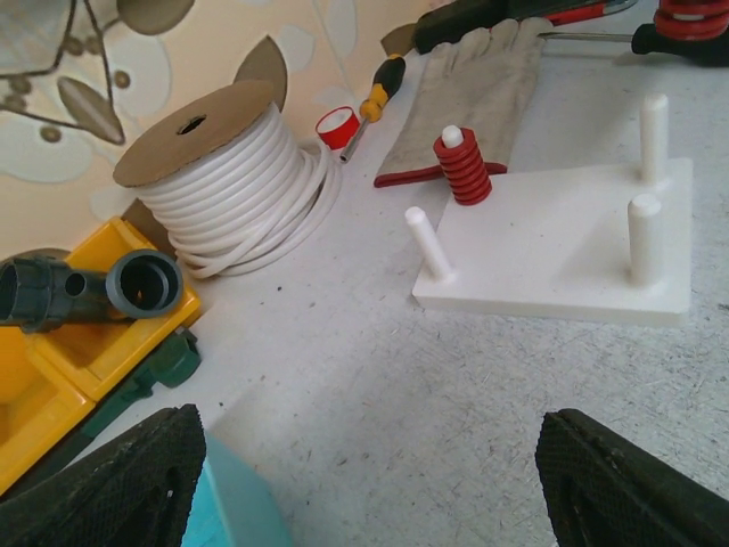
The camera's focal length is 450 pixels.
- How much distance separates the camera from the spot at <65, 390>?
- Approximately 0.358 meters.
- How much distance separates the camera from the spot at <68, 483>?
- Approximately 0.062 meters.
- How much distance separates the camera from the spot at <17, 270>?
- Approximately 0.347 meters.
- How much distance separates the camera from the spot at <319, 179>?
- Approximately 0.432 meters.
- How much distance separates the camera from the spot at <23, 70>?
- Approximately 0.389 meters.
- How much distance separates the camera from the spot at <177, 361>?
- Approximately 0.363 meters.
